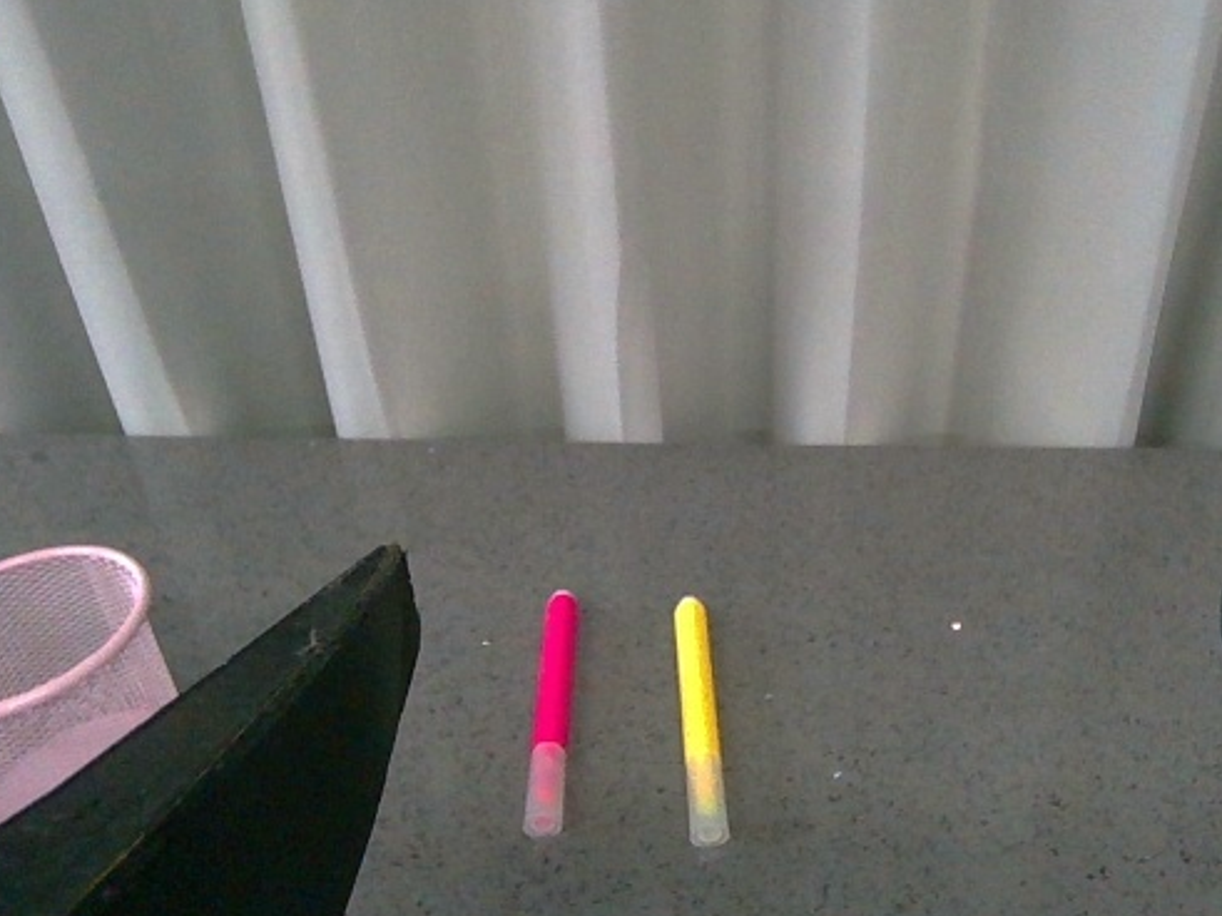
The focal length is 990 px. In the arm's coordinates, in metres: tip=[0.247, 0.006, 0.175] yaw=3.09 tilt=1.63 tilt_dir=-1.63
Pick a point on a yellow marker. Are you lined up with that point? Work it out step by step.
Yellow marker: at (705, 715)
Going straight down, the gripper lands: below the image
Gap right in the image ≈ -0.024 m
Gap up in the image ≈ 0.244 m
Image right, in the arm's axes = (cos(yaw), sin(yaw)) = (cos(3.09), sin(3.09)) = (-0.999, 0.052)
Image up, in the arm's axes = (-sin(yaw), cos(yaw)) = (-0.052, -0.999)
Move = gap right * image right + gap up * image up = -0.024 * (-0.999, 0.052) + 0.244 * (-0.052, -0.999) = (0.011, -0.245) m
Target = tip + move = (0.247, 0.006) + (0.011, -0.245) = (0.258, -0.239) m
Distance to move = sqrt(0.011^2 + (-0.245)^2) = 0.245 m
Lined up (within 0.02 m)? 0.245 >= 0.02, so no
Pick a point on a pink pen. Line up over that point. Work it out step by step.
Pink pen: at (548, 705)
Going straight down, the gripper lands: below the image
Gap right in the image ≈ -0.095 m
Gap up in the image ≈ 0.250 m
Image right, in the arm's axes = (cos(yaw), sin(yaw)) = (cos(3.09), sin(3.09)) = (-0.999, 0.052)
Image up, in the arm's axes = (-sin(yaw), cos(yaw)) = (-0.052, -0.999)
Move = gap right * image right + gap up * image up = -0.095 * (-0.999, 0.052) + 0.250 * (-0.052, -0.999) = (0.082, -0.255) m
Target = tip + move = (0.247, 0.006) + (0.082, -0.255) = (0.329, -0.249) m
Distance to move = sqrt(0.082^2 + (-0.255)^2) = 0.268 m
Already lined up (within 0.02 m)? 0.268 >= 0.02, so no
